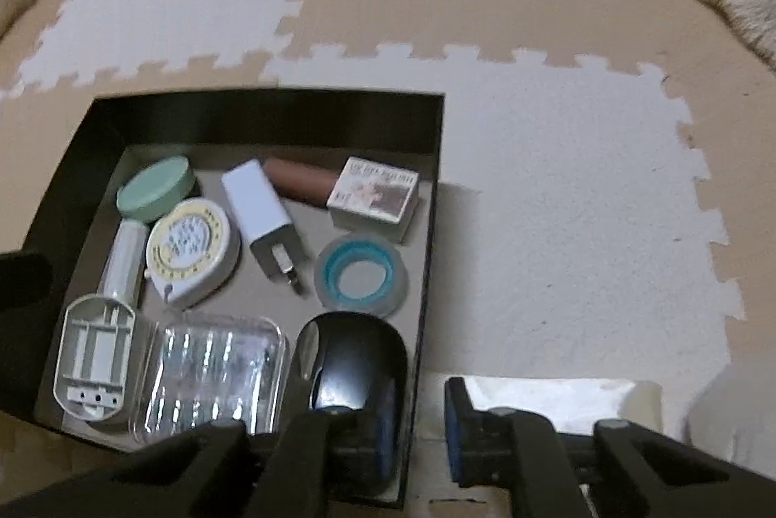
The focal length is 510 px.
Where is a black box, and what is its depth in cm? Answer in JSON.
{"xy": [69, 204], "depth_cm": 22.3}
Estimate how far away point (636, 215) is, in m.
0.276
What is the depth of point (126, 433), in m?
0.212
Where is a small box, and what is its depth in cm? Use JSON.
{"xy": [375, 190], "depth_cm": 25.3}
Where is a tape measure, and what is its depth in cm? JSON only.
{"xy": [192, 242], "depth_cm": 24.4}
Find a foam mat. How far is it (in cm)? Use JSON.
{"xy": [550, 169], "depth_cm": 28.9}
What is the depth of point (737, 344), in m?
0.240
